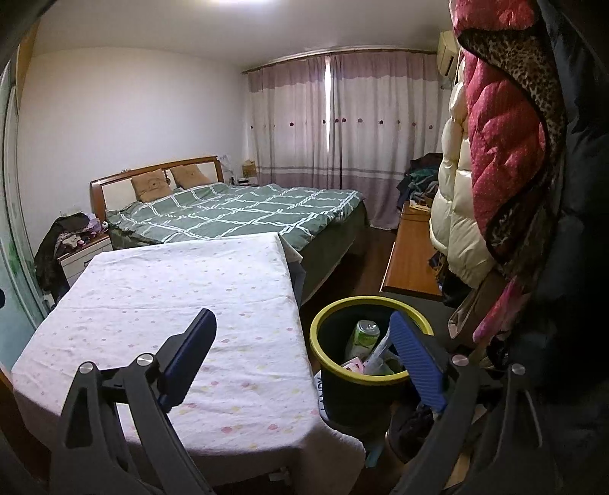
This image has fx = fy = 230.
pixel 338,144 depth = 295 cm
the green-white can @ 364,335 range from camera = 45 cm
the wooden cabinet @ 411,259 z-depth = 94 cm
